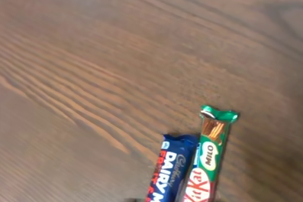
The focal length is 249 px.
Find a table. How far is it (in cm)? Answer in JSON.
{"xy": [42, 100], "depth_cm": 31.2}
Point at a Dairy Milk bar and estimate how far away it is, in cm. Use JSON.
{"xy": [162, 196], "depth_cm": 23.4}
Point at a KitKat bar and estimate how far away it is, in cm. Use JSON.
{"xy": [203, 180], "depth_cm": 23.8}
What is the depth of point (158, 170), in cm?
24.6
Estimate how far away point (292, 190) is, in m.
0.245
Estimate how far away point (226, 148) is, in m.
0.267
